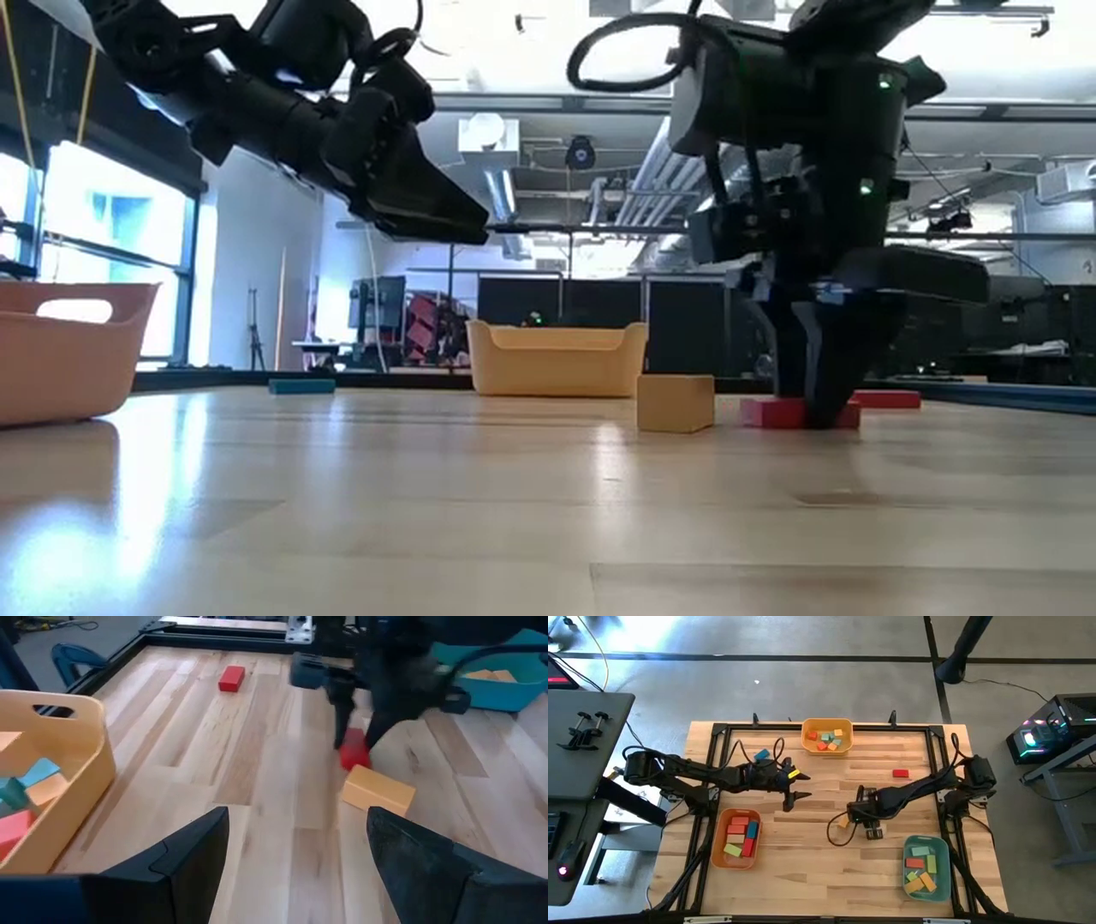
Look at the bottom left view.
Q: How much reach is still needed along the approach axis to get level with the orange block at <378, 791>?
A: 5.5 in.
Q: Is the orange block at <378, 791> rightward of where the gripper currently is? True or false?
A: True.
